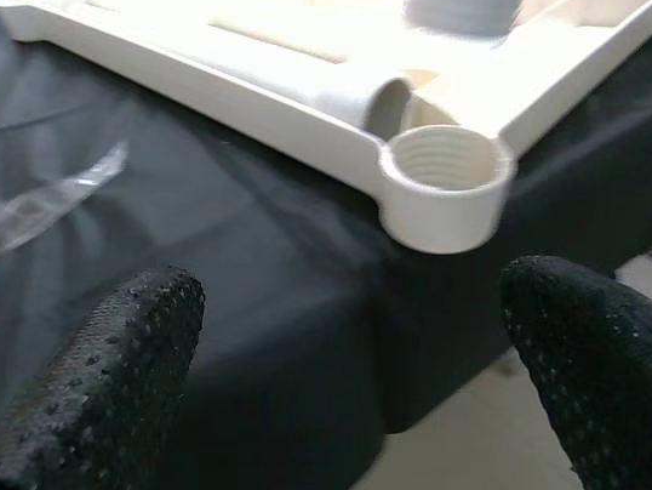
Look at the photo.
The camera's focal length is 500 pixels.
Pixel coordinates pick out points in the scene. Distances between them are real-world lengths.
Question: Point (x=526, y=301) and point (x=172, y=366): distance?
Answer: About 6.5 centimeters.

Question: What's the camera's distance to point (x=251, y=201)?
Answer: Somewhere near 26.5 centimeters.

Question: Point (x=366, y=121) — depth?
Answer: About 25.9 centimeters from the camera.

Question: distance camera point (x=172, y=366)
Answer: About 8.1 centimeters.

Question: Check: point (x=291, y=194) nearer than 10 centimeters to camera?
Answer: nope

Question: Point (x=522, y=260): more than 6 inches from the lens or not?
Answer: nope

